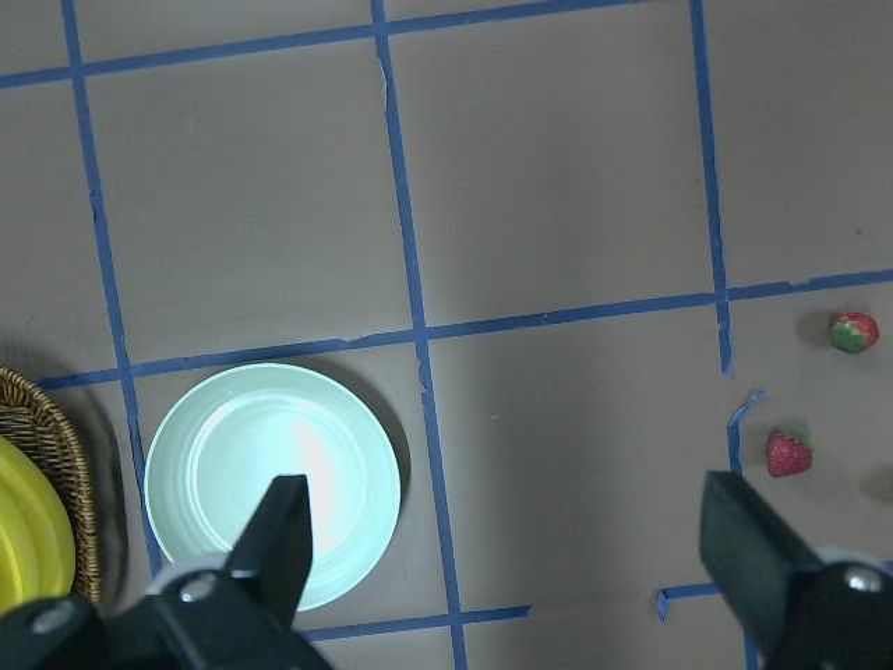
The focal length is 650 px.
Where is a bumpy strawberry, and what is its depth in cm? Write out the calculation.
Pixel: (789, 450)
Opposite edges: (789, 432), (789, 475)
Size in pixels = 475 - 432 = 43 px
Physical size: about 3.3 cm
Depth = focal length * physical size / size in pixels = 650 * 3.3 / 43 = 49.9 cm
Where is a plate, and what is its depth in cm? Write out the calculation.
Pixel: (258, 422)
Opposite edges: (156, 432), (394, 525)
Size in pixels = sqrt((394 - 156)^2 + (525 - 432)^2) = 256 px
Physical size: about 19.7 cm
Depth = focal length * physical size / size in pixels = 650 * 19.7 / 256 = 50.0 cm
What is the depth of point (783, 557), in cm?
11.0
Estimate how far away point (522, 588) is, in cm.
53.3
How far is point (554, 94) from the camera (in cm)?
50.1
